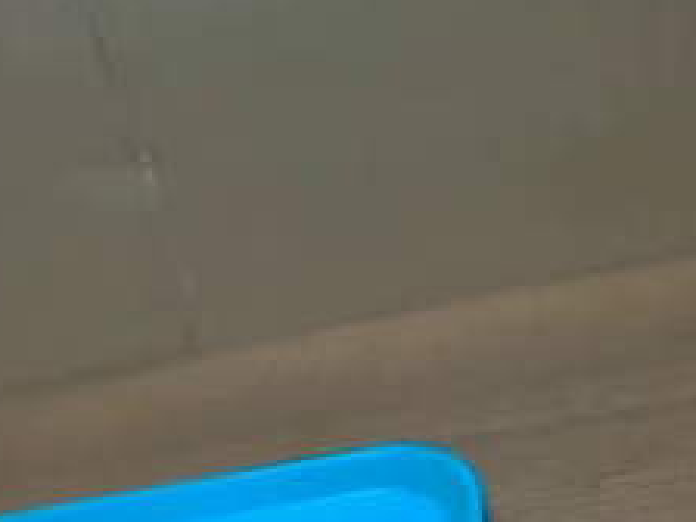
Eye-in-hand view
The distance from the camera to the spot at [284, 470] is 0.46 m.
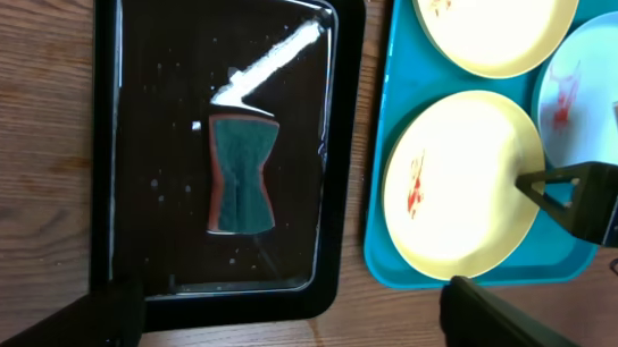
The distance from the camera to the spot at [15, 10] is 0.24 m.
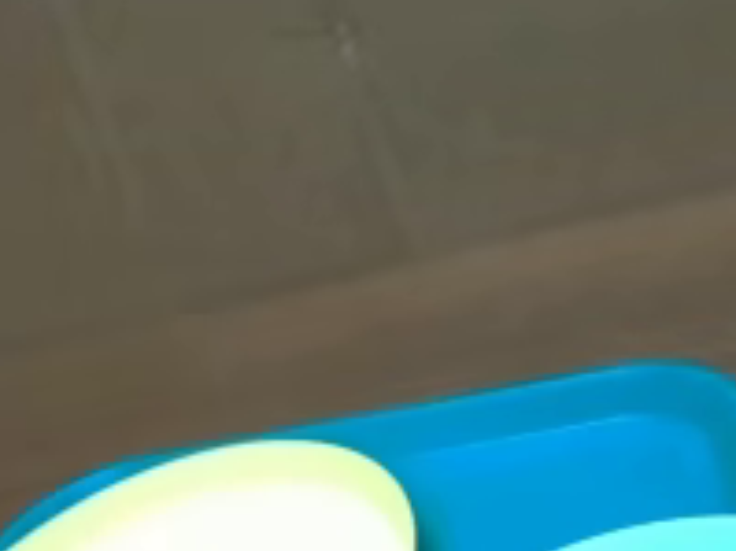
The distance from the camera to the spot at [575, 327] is 0.54 m.
